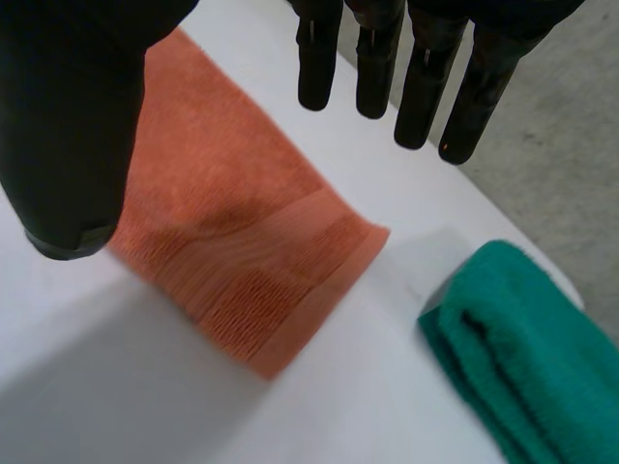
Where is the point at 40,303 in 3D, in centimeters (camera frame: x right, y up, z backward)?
(-11.3, -3.1, -16.0)

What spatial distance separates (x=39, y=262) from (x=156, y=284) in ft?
0.170

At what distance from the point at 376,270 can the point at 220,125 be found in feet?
0.566

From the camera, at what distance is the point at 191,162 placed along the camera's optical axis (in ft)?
0.857

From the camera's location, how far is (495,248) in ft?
1.218

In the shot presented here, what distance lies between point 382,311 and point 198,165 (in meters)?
0.170

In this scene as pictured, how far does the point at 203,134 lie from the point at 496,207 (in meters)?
0.525

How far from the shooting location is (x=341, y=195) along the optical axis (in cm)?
35.4

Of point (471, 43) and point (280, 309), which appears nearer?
point (280, 309)

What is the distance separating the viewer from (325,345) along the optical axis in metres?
0.235

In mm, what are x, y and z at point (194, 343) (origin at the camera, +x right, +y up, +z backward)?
(-55, -57, -188)

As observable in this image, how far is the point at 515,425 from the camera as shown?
0.797 ft

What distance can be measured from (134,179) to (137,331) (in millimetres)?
96

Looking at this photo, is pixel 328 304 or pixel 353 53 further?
pixel 353 53

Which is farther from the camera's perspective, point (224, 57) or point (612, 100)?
point (612, 100)

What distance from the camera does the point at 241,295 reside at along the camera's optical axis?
212mm

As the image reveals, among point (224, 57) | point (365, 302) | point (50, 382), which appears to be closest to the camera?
point (50, 382)

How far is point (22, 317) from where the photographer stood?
15.3 centimetres

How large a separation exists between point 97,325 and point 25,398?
37mm

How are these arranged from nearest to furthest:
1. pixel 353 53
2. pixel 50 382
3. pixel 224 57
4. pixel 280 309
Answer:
pixel 50 382, pixel 280 309, pixel 224 57, pixel 353 53

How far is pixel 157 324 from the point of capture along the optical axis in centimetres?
18.3

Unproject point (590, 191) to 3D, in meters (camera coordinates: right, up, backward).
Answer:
(0.421, 0.055, -0.559)

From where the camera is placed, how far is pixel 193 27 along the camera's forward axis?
15.69 inches
